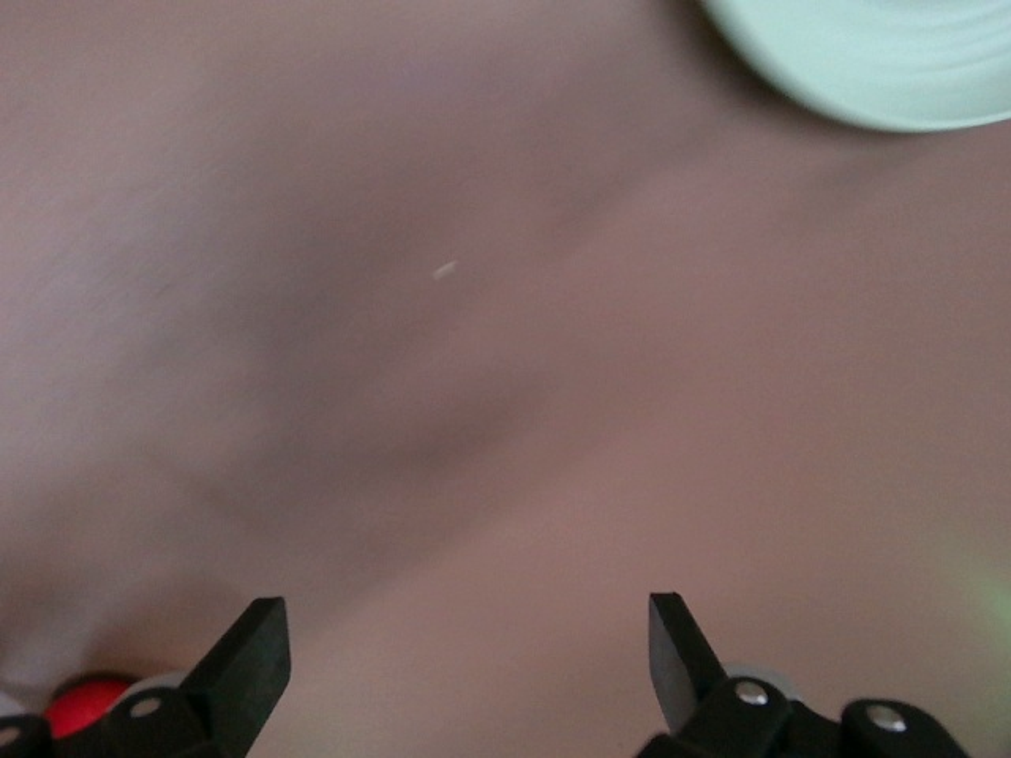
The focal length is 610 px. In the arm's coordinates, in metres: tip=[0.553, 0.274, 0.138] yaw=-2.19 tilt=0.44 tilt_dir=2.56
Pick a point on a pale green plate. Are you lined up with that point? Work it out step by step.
Pale green plate: pixel (879, 63)
Going straight down, the gripper lands at: (476, 348)
Gap right in the picture: about 0.149 m
Gap up in the picture: about 0.118 m
Picture right, in the arm's axes = (cos(yaw), sin(yaw)) = (cos(-2.19), sin(-2.19)) = (-0.580, -0.814)
Picture up, in the arm's axes = (-sin(yaw), cos(yaw)) = (0.814, -0.580)
Move = gap right * picture right + gap up * picture up = 0.149 * (-0.580, -0.814) + 0.118 * (0.814, -0.580) = (0.010, -0.190) m
New position = tip + move = (0.553, 0.274) + (0.010, -0.190) = (0.563, 0.084) m
Length of the move = sqrt(0.010^2 + (-0.190)^2) = 0.190 m
Lined up (within 0.02 m)? 0.190 >= 0.02, so no
